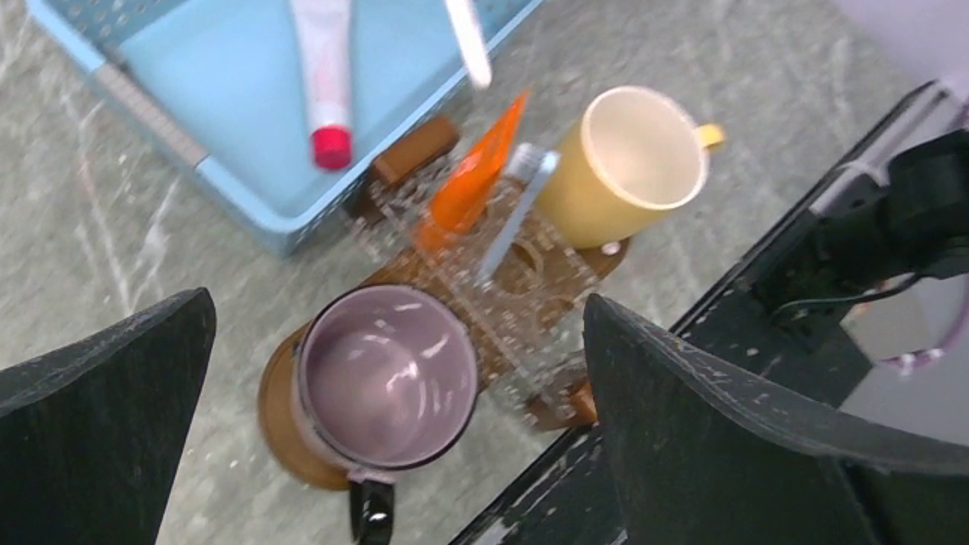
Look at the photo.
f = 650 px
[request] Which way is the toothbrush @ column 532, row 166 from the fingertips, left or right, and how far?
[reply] 4.9 cm to the right, approximately.
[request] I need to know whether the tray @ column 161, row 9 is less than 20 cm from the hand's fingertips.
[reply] nope
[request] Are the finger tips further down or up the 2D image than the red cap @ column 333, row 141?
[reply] In the 2D image, the finger tips appear further down.
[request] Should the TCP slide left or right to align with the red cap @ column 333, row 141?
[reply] Left, judging by the image.
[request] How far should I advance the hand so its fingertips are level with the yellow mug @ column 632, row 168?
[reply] The yellow mug @ column 632, row 168 is 22.1 cm ahead.
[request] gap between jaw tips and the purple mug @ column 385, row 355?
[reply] Estimated at 24.6 cm.
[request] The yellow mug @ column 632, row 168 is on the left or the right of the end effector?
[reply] For the yellow mug @ column 632, row 168, it's right.
